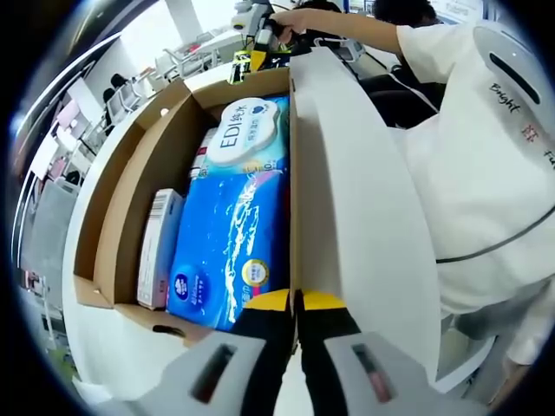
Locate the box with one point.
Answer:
[130,199]

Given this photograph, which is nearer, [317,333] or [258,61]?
[317,333]

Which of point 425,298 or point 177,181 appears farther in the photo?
point 177,181

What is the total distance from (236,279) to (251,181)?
0.261 feet

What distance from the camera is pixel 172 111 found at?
20.4 centimetres

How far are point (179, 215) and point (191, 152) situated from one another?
10.6 cm

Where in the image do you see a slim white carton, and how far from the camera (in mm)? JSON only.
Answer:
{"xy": [158, 247], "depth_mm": 130}

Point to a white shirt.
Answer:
(486,165)

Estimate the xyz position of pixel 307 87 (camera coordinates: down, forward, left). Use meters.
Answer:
(-0.254, 0.316, -0.035)

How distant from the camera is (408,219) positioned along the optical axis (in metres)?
0.175

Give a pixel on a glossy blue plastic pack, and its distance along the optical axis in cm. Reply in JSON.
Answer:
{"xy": [232, 247], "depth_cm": 12.6}

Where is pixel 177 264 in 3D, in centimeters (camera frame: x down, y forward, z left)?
(4.5, 12.9, 9.5)

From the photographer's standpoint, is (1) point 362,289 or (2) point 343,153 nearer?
(1) point 362,289

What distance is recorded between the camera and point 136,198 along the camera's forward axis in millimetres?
132

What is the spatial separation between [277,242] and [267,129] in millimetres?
111

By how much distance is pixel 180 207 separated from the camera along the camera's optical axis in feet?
0.534

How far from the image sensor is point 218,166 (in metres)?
0.165

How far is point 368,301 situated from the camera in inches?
5.80

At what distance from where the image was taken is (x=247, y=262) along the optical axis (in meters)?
0.120

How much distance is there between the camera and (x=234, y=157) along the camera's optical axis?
16.0cm

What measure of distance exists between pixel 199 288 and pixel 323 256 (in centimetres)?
11.7
